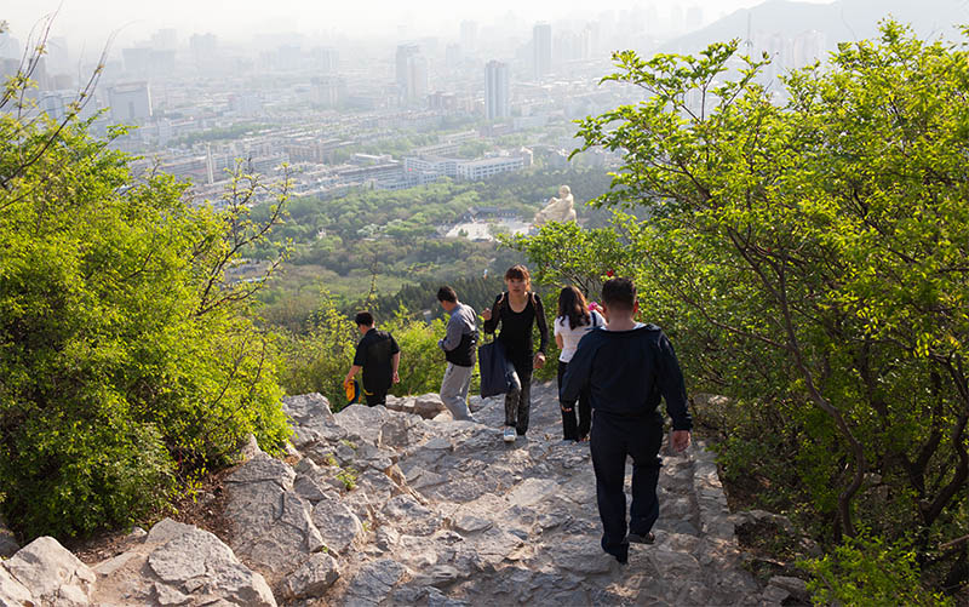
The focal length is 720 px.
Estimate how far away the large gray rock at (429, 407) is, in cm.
782.8
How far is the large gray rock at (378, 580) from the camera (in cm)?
352.5
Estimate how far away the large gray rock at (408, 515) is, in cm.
438.3
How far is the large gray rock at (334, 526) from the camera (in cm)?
393.6
